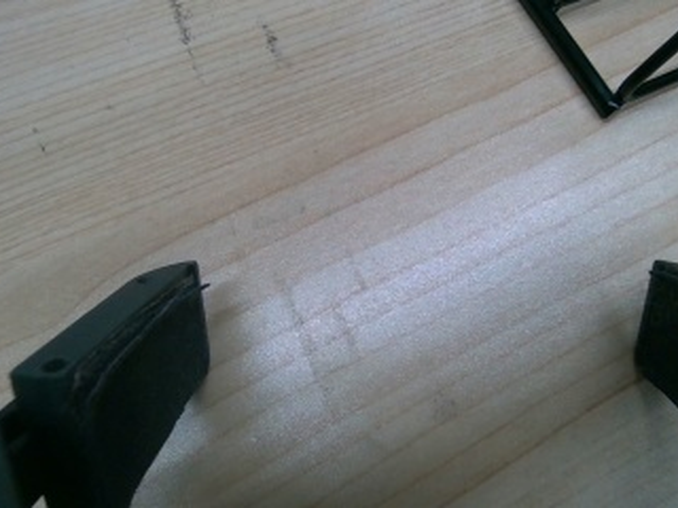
Are the camera and the surface at 452,248 separated by more than 1.8 inches?

yes

Are the camera and the surface at 604,255 separated by more than 2.1 inches?

yes

Are the camera and the surface at 492,153 separated by more than 10 inches?

no

Are the camera and the surface at 401,449 separated by more than 1.8 inches?

yes

Are the camera and the surface at 401,100 separated by more than 2 inches?

yes

Are the camera and the surface at 193,424 separated by more than 8 inches?

no

How far away from the viewer does the surface at 176,56 sit?

5.0 inches

